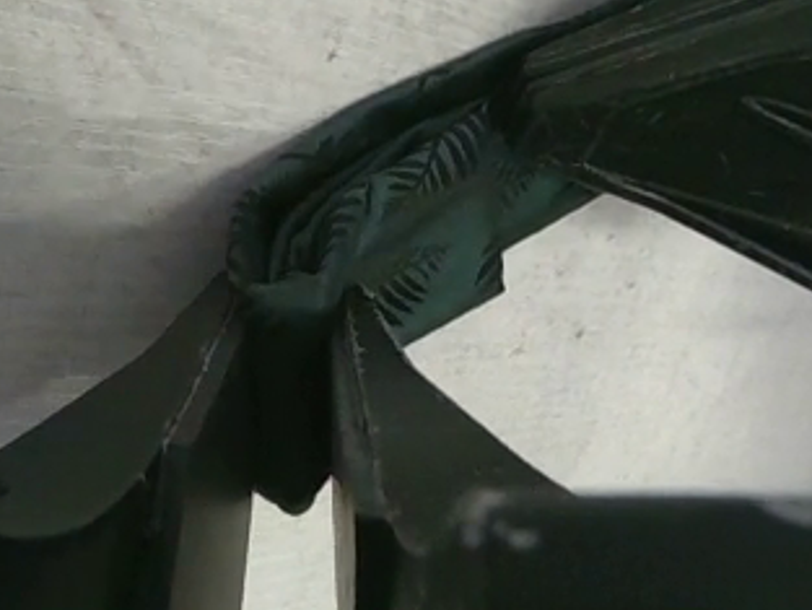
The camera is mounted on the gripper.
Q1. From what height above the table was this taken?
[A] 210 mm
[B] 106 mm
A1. B

